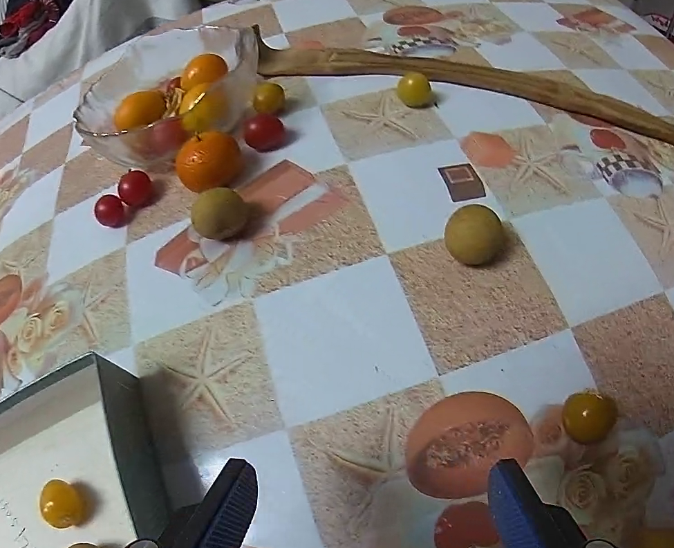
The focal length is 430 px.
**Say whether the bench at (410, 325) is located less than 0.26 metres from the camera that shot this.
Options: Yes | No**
Yes

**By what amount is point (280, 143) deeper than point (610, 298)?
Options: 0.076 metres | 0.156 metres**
0.076 metres

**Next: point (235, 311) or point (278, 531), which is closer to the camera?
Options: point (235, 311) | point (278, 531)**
point (278, 531)

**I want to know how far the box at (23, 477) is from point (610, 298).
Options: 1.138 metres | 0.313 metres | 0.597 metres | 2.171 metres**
0.313 metres

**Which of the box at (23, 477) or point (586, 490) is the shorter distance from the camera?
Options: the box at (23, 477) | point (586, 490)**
point (586, 490)

